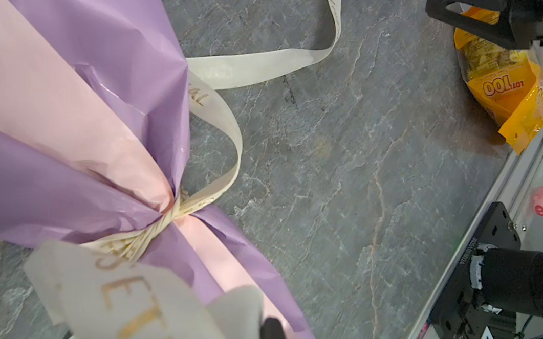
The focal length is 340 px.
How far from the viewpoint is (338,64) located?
34.4 centimetres

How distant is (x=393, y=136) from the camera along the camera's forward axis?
0.380 meters

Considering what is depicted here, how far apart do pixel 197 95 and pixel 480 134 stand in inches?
15.90

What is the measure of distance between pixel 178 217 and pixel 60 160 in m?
0.065

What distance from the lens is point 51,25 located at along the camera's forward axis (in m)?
0.144

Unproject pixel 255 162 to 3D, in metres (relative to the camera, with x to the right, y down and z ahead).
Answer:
(-0.013, -0.006, 0.280)

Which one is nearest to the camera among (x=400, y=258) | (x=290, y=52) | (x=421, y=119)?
(x=290, y=52)

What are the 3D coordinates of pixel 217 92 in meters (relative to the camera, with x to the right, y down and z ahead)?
(-0.043, -0.057, 0.267)

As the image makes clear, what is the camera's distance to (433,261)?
0.393m

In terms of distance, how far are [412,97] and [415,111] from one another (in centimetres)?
1.5

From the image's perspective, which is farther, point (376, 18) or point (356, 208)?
point (376, 18)

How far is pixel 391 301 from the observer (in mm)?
350

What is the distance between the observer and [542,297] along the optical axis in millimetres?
350

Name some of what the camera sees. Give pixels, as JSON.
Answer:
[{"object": "cream ribbon", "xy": [127, 310]}]

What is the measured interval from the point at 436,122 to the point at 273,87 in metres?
0.236

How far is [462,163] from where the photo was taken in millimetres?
448

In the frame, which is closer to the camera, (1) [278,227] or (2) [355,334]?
(1) [278,227]

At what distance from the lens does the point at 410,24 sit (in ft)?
1.383
